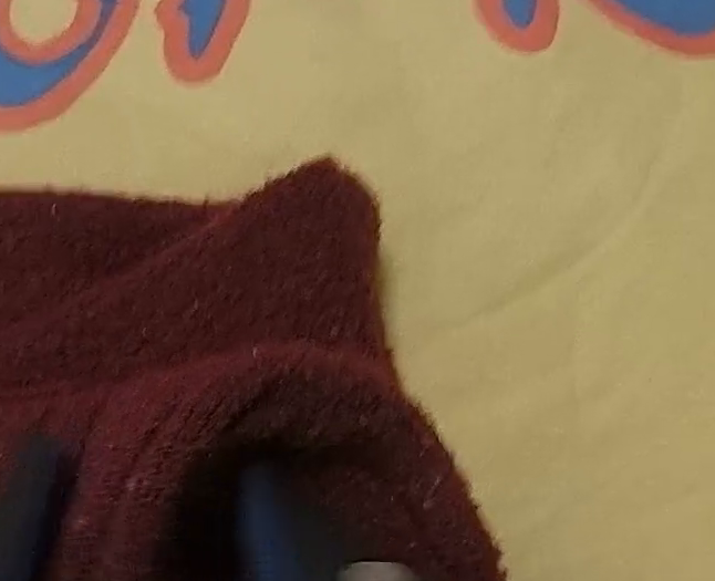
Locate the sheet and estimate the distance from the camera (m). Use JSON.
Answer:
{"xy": [664, 344], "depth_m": 0.191}

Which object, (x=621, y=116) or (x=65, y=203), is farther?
(x=621, y=116)

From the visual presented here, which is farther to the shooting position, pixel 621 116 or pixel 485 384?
pixel 621 116

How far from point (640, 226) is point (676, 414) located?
0.06 metres

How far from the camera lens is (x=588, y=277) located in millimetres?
196

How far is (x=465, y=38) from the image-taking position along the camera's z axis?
0.22 m

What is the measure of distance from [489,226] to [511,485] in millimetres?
73

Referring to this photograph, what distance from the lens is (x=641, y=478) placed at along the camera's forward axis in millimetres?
177

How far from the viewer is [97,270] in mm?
173

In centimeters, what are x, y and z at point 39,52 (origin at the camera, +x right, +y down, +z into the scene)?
(-11.1, -8.8, 21.7)

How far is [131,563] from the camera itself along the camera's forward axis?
95mm

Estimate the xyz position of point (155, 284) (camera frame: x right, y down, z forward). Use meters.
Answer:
(-0.050, -0.001, 0.163)

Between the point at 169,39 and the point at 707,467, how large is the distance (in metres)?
0.22

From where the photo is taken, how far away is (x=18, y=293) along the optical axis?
17.0 cm

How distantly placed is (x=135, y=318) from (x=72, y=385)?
0.02 metres

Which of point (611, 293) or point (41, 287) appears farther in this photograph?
point (611, 293)

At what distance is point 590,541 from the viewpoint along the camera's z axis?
0.559 ft

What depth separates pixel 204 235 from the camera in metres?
0.17
